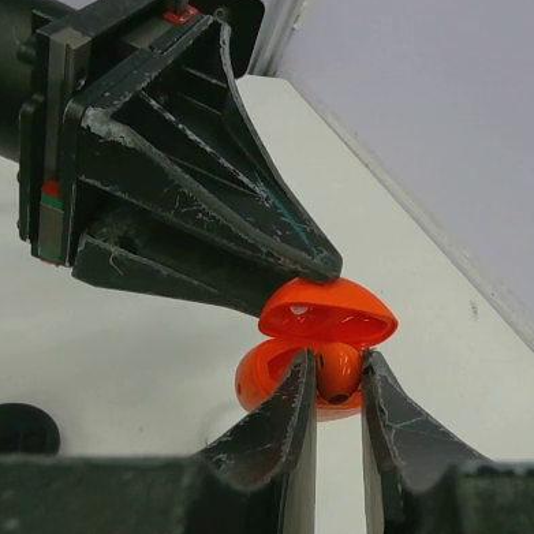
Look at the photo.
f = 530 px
Prompt: Should you shift left or right to be lined up with the red charging case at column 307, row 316?
Response: left

Prompt: distance from camera to the red charging case?
Response: 6.4 in

